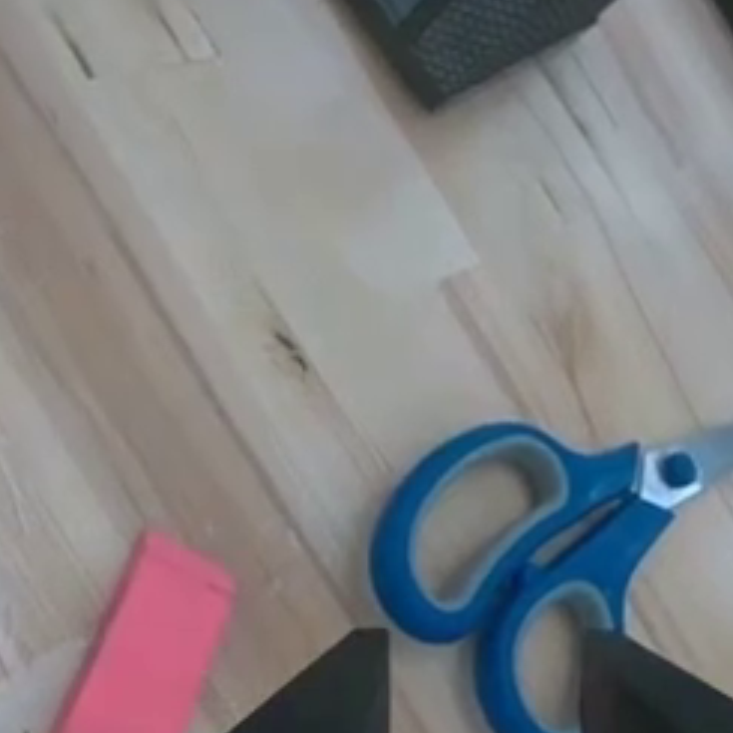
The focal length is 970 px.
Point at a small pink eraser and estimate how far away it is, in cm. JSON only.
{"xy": [136, 695], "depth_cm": 16.3}
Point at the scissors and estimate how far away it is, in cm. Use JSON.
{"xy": [620, 489], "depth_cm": 25.3}
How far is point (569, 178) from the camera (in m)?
0.301
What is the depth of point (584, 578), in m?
0.231
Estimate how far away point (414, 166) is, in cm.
25.8
